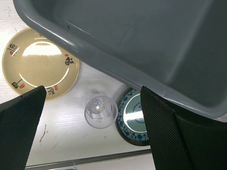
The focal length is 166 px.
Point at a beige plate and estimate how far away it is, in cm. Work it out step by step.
Pixel: (40, 63)
Edges: (4, 48), (69, 90)
Span in pixels = √((69 - 4)² + (90 - 48)²) = 77 px
Real span ≈ 14.9 cm
Depth = focal length × real span / span in pixels = 166 × 14.9 / 77 = 32.1 cm
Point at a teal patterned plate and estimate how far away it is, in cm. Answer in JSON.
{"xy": [134, 115], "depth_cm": 39.3}
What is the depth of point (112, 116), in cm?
34.8
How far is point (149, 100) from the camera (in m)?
0.118
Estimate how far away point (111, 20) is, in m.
0.361
